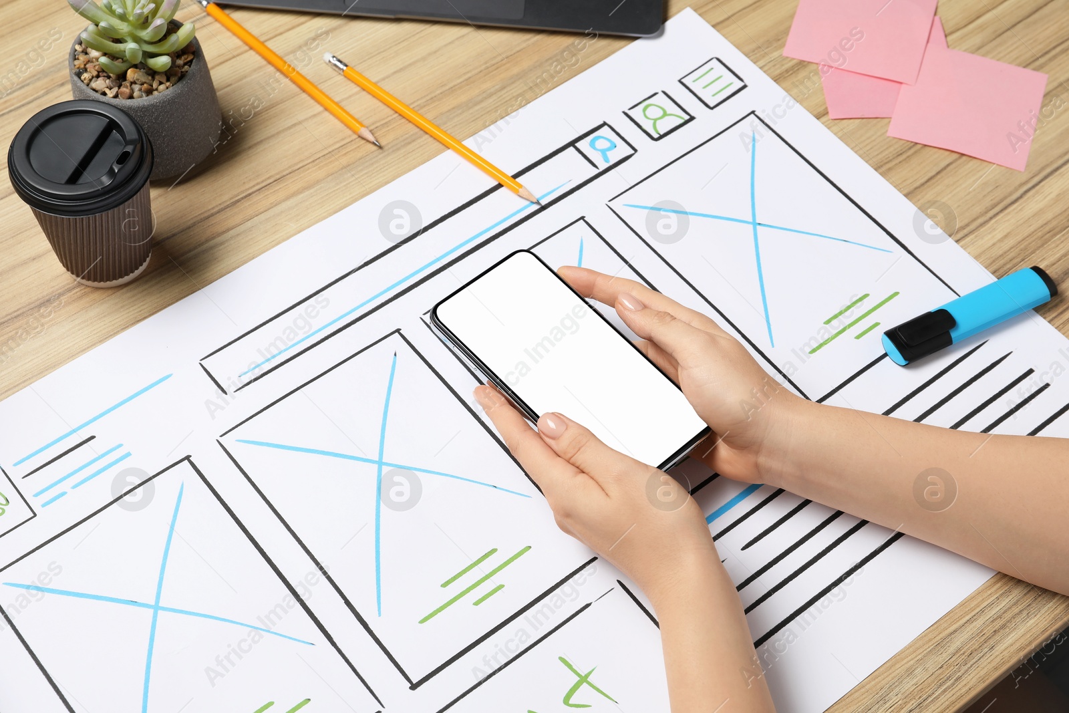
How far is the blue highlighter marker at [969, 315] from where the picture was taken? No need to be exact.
Depth: 70 centimetres.
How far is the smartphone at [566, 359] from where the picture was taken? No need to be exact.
Depth: 67 centimetres.
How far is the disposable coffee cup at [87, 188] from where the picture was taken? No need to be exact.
Depth: 63 centimetres.
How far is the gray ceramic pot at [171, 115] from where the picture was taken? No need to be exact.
Depth: 69 centimetres.
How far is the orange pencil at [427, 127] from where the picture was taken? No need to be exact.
Depth: 76 centimetres.
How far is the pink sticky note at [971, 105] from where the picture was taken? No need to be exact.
Depth: 78 centimetres.
